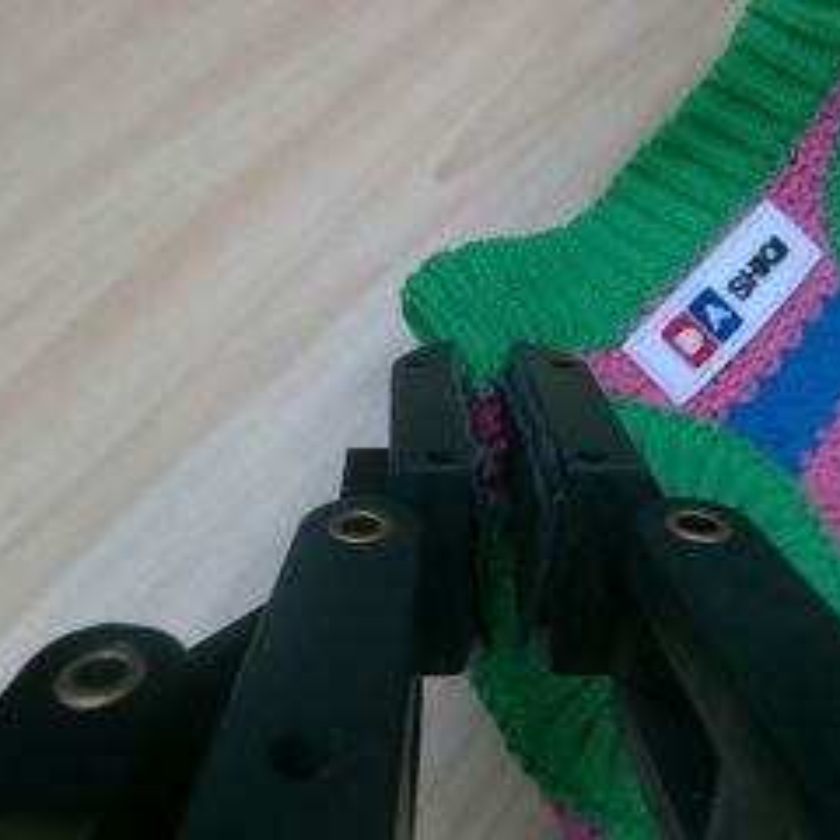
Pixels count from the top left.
Question: pos of the small label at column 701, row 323 relative to cam, x right, y down, z forward, in inches
Answer: (2.0, -0.7, 5.5)

